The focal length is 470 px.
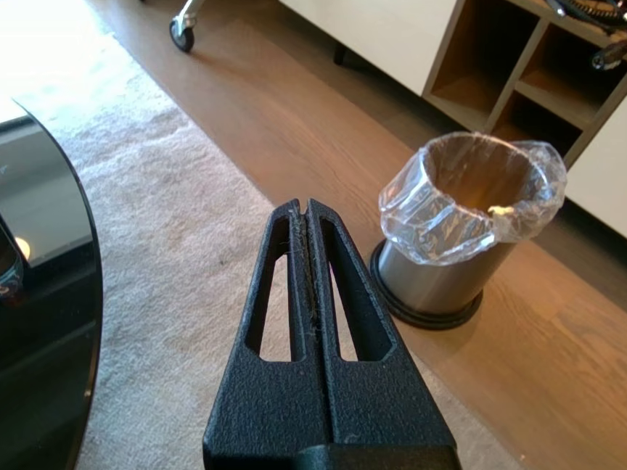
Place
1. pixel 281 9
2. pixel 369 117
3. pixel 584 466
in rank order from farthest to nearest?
pixel 281 9 > pixel 369 117 > pixel 584 466

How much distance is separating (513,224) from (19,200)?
1.993 ft

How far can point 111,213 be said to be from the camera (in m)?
0.99

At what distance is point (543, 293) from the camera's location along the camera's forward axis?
1.02m

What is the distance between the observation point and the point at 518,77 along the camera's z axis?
1.01 meters

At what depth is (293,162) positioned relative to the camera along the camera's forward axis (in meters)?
1.18

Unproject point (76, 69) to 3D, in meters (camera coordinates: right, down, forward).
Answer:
(-0.677, -0.472, 1.298)

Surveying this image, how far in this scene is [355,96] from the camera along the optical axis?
139.4cm

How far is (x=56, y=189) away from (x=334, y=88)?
3.592 feet

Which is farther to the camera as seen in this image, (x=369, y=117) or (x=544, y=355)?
(x=369, y=117)

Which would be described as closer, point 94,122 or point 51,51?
point 94,122

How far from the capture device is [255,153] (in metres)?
1.18

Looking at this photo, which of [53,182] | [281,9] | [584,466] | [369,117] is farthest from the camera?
[281,9]

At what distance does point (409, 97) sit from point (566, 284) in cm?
67.5

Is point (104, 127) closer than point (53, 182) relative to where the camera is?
No

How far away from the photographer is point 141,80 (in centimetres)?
130.6

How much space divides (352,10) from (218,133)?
48.5 centimetres

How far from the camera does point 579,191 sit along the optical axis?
3.349 feet

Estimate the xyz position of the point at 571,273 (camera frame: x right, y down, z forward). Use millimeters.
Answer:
(538, 81, 1058)

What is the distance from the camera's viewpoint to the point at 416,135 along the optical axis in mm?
1310

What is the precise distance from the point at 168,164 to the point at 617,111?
0.90 metres

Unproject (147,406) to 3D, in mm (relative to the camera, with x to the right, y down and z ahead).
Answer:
(-273, 282, 750)

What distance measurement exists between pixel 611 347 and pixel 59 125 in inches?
51.67
